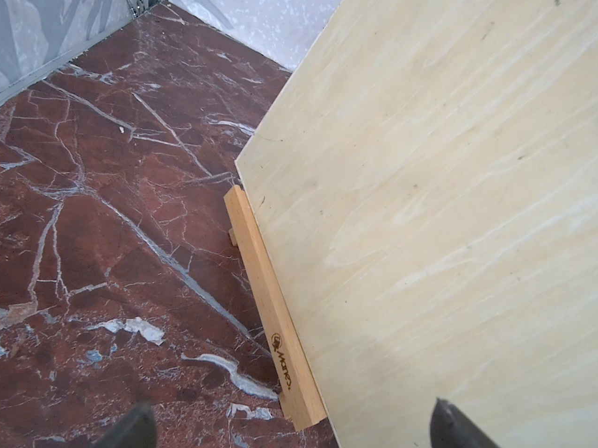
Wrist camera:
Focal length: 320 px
the pale wooden board at (300, 397) distance (gripper tips) - 13.4 cm
